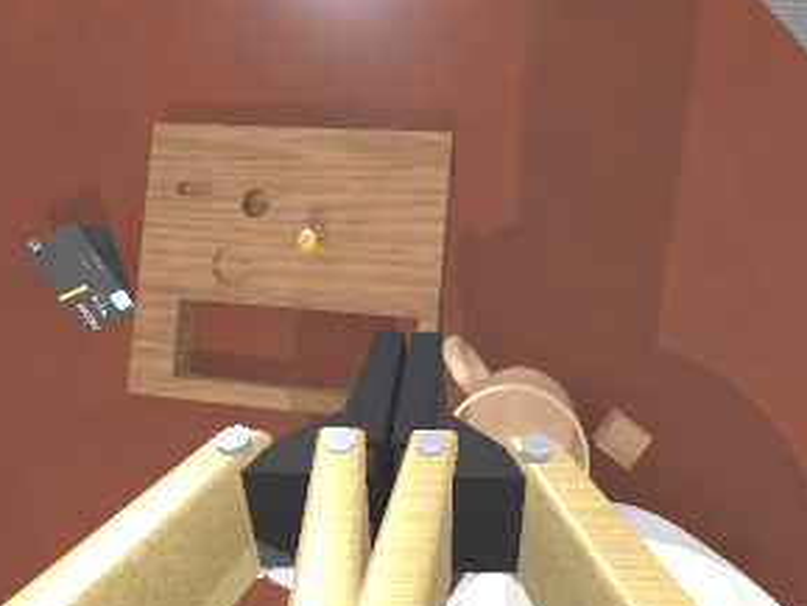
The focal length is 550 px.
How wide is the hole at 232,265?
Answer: 1.1 inches
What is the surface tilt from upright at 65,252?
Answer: 64°
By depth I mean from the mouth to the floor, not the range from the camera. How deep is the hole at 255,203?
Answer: 0.4 inches
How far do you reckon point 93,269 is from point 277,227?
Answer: 5.6 inches
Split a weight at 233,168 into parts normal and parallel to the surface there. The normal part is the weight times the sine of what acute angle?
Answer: 90°
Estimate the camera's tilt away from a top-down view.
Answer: 14°
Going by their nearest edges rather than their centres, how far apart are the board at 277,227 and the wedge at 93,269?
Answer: 0.5 inches
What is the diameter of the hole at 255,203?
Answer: 0.8 inches
